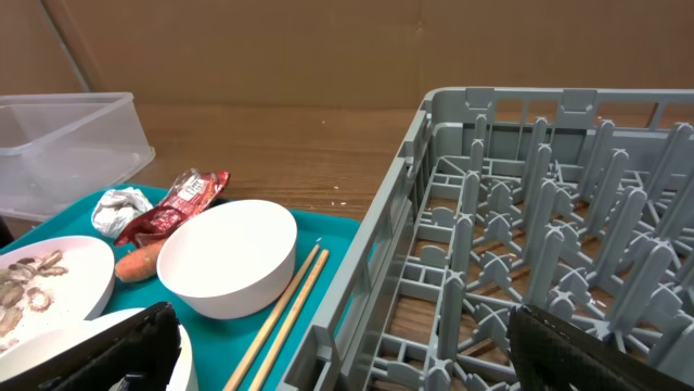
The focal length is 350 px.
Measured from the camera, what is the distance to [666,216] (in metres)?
0.29

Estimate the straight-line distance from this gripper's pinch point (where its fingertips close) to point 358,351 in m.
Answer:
0.12

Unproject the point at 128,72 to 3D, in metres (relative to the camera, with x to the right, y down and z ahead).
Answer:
(-0.508, -0.287, 0.823)

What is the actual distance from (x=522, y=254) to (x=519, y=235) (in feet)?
0.13

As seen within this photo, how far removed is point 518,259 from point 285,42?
0.53m

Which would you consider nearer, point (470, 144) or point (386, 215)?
point (386, 215)

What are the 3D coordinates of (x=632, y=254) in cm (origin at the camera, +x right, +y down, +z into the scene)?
(23.3, 4.9, 28.1)

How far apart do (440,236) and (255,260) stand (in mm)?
181

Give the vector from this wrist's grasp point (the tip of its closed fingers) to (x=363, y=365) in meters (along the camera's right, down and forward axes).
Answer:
(0.013, 0.073, 0.125)

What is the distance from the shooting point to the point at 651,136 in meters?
0.34

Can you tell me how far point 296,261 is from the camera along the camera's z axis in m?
0.34

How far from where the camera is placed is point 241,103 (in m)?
0.75

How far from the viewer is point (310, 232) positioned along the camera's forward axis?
1.234 ft

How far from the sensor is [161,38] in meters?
0.73

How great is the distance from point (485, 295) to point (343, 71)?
0.47m

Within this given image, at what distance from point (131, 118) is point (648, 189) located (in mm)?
653

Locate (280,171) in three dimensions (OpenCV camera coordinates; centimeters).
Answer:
(-9.0, -3.3, 50.0)

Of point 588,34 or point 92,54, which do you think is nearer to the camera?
point 588,34

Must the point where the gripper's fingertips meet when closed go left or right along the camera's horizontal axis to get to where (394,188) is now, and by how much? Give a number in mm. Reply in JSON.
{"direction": "right", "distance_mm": 37}

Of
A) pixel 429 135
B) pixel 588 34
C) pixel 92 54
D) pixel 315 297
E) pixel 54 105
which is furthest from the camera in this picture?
pixel 92 54

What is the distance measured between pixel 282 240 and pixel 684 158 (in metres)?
0.38

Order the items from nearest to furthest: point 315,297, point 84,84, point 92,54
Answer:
1. point 315,297
2. point 92,54
3. point 84,84

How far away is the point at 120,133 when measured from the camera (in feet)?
1.69

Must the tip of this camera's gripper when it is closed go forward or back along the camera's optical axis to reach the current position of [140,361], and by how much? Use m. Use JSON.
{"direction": "back", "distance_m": 0.017}

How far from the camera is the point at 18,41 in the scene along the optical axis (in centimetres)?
79.8

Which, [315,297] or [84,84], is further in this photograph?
[84,84]

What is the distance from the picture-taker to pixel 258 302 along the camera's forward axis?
0.938 ft
